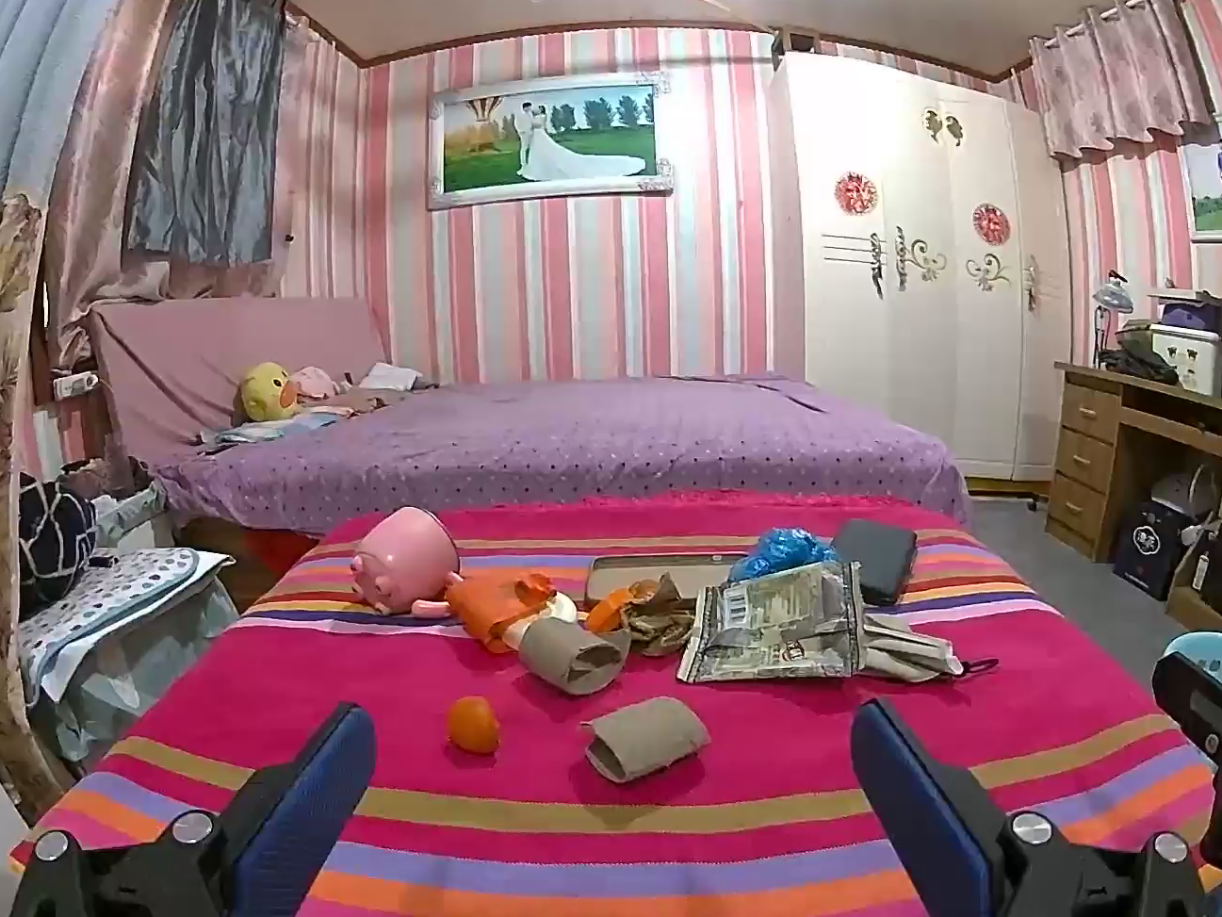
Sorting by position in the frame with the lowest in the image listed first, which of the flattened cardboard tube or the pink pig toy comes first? the flattened cardboard tube
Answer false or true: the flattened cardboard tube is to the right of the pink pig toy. true
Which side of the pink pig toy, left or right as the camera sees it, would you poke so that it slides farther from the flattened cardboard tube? right
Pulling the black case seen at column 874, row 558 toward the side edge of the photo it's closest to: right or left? right
